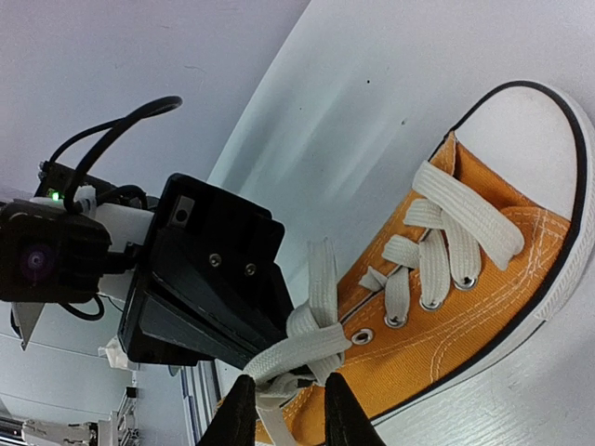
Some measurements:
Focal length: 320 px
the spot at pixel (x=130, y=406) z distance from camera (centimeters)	70
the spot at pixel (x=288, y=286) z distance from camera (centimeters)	27
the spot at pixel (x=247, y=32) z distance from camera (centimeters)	44
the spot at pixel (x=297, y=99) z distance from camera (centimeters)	36
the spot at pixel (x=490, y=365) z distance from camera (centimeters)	11
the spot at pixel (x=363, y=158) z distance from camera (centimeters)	23
